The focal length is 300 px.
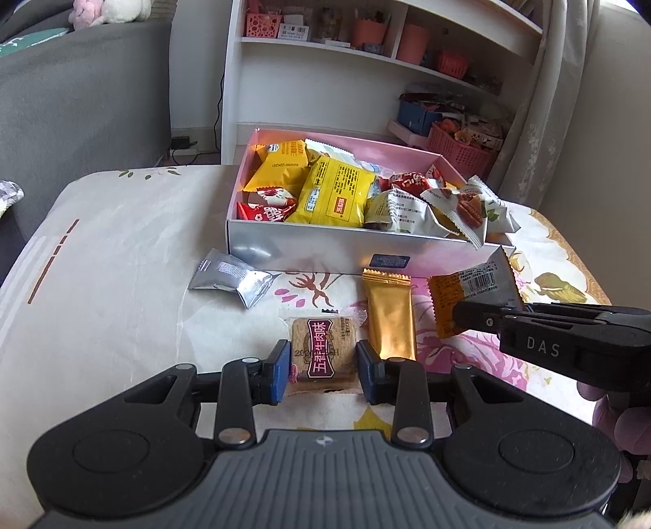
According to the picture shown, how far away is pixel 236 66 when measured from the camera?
654mm

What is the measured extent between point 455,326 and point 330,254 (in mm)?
105

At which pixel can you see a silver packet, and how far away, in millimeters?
(232, 277), 204 millimeters

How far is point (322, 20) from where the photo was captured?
0.725 m

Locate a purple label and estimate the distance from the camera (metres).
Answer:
(321, 346), 0.149 metres

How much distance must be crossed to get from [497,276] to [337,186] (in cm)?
14.0

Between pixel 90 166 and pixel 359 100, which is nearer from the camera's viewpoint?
pixel 90 166

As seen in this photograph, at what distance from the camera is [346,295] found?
0.231m

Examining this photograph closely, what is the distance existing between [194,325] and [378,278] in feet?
0.464

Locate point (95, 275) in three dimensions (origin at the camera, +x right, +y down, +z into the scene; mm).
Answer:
(-184, -2, 196)

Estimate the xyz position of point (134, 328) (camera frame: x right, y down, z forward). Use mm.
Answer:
(-128, 35, 176)

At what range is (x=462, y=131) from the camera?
0.789 metres

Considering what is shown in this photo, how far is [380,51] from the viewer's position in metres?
0.775

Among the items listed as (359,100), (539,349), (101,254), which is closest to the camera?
(539,349)

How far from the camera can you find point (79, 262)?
19.9cm

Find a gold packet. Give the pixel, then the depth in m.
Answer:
[391,322], 0.206 m

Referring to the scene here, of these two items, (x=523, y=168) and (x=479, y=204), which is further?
(x=523, y=168)

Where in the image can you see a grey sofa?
[81, 94]

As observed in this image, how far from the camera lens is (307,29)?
2.320 ft

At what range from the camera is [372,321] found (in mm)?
208

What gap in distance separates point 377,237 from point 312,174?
0.081 meters
